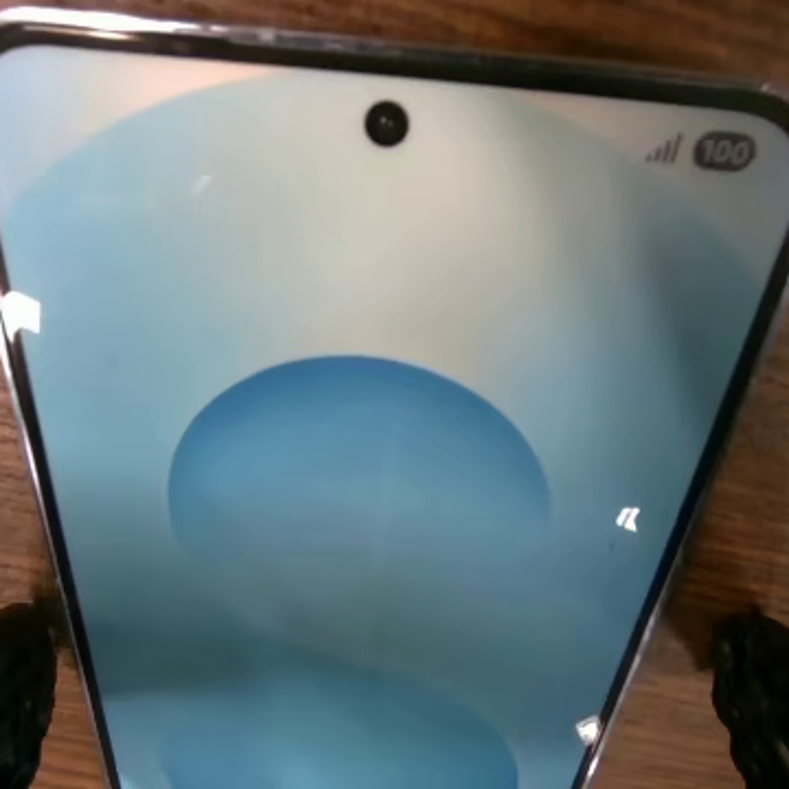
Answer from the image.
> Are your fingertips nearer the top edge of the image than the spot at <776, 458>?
no
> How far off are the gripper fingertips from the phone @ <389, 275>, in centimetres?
5.3 centimetres
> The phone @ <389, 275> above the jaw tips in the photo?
yes
